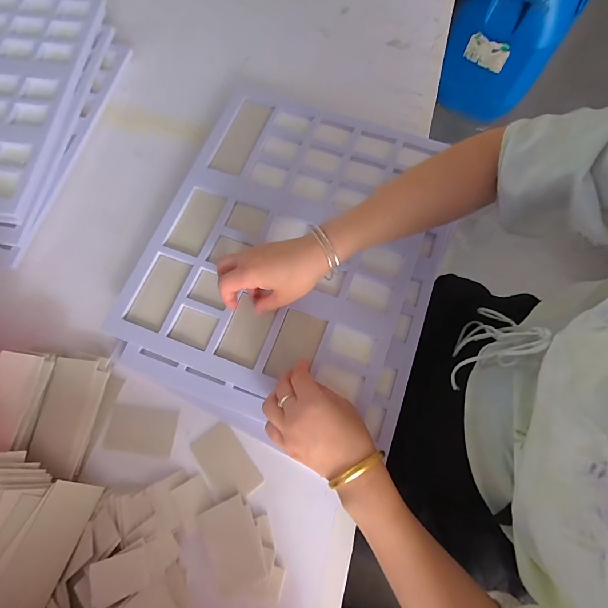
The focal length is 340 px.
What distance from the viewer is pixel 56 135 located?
20.82 inches

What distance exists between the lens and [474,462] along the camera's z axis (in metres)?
0.379

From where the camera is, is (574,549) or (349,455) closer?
(574,549)

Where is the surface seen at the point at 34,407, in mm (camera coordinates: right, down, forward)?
(-326, 125, 414)

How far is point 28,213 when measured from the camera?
0.494m

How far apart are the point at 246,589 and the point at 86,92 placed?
29.78 inches

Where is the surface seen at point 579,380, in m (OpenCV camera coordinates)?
(0.199, 0.055, 0.248)

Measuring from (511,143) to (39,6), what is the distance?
78.8 cm

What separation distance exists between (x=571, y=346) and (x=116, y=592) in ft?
1.600

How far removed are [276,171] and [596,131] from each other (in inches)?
14.32

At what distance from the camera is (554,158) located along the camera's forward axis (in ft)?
0.900

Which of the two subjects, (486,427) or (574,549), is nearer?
(574,549)

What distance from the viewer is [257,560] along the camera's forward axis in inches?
15.17

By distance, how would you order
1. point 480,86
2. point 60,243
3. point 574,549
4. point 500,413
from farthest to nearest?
point 480,86
point 60,243
point 500,413
point 574,549

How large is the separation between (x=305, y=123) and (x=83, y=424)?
1.713 ft

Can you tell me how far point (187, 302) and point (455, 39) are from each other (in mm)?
1305

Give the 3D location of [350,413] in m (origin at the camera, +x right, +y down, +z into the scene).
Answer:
(0.045, 0.107, 0.336)

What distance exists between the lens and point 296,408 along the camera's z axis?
336 millimetres

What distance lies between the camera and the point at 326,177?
0.498 metres

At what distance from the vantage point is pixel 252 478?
16.49 inches

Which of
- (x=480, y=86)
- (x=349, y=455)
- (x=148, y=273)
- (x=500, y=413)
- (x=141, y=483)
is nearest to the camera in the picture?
(x=349, y=455)

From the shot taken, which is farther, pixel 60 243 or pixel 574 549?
pixel 60 243

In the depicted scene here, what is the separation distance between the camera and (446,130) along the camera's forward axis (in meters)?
1.472
